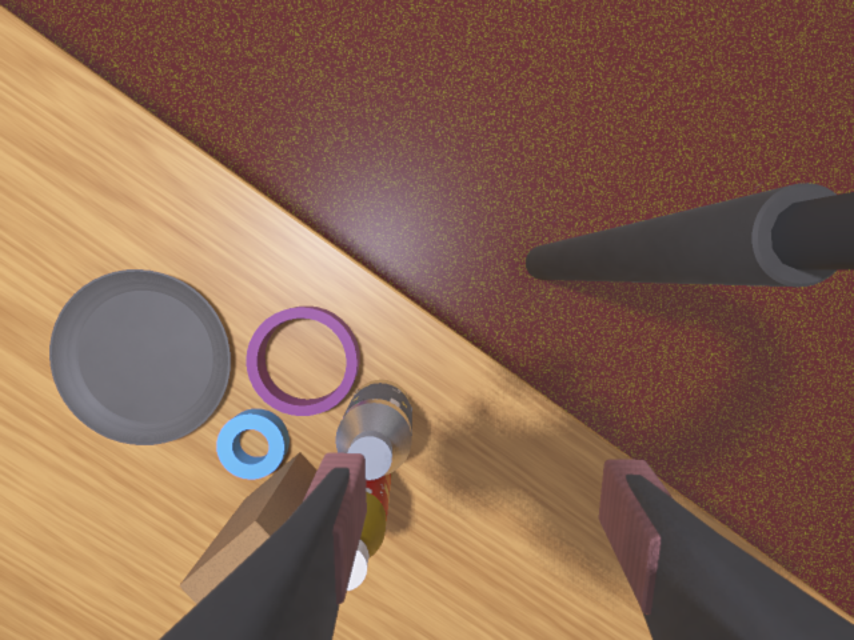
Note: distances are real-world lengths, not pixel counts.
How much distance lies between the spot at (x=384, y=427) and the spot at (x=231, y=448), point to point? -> 0.167m.
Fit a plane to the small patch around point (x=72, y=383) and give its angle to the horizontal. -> 25 deg.
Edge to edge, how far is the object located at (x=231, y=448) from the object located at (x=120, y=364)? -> 0.016m.
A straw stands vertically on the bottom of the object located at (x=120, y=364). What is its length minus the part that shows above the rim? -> 0.009m.
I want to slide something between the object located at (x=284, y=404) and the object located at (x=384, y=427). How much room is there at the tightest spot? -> 0.007m.
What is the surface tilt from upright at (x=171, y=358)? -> 90 deg.
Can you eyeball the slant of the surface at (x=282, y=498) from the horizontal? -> 90 deg.
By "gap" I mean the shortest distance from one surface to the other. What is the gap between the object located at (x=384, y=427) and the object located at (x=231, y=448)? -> 0.059m.
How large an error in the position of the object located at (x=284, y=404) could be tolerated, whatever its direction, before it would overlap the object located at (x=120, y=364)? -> 0.018m.
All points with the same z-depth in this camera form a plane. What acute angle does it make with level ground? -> 5 deg.
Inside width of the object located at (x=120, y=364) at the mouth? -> 0.151m.
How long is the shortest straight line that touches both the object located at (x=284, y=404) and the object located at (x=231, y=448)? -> 0.013m.
